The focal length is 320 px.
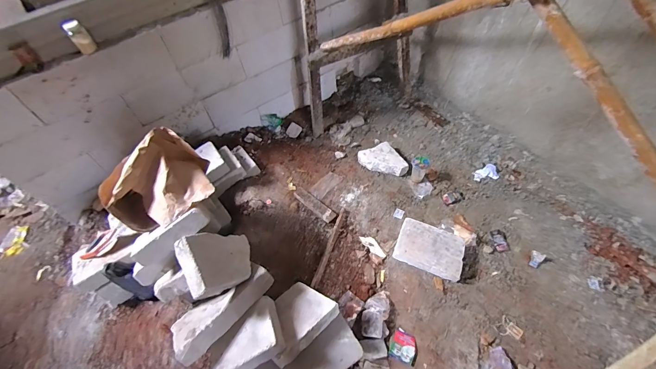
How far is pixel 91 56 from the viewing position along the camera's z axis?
1.28 metres

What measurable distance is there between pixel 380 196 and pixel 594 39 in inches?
42.31

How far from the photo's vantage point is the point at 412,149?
1.86 meters

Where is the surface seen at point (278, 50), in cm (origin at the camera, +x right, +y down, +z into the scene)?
(-27.3, -73.4, 173.7)

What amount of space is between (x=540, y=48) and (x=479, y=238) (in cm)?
90.1

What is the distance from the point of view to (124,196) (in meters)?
1.10

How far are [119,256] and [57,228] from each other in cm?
80.4

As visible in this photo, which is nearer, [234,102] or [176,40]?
[176,40]

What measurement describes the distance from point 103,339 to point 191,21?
1.38 metres

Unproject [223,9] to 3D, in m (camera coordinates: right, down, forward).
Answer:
(-0.460, -0.773, 1.403)

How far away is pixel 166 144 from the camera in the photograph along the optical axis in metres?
1.19

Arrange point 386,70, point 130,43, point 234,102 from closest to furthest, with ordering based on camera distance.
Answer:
1. point 130,43
2. point 234,102
3. point 386,70

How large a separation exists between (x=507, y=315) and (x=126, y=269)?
5.112 ft

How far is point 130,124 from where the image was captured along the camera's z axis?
1530 mm

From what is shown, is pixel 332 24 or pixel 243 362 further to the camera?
pixel 332 24

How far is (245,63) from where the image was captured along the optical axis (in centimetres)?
166.7

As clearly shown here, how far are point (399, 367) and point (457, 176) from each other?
3.302ft

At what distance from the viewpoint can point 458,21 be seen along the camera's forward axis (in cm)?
166.1

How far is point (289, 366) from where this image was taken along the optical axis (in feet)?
3.72

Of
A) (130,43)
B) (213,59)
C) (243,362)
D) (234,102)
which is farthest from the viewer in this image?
(234,102)

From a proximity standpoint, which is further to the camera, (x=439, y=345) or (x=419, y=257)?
(x=419, y=257)

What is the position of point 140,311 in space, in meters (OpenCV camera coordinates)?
(-0.782, 0.528, 1.324)

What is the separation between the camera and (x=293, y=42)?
1767 millimetres
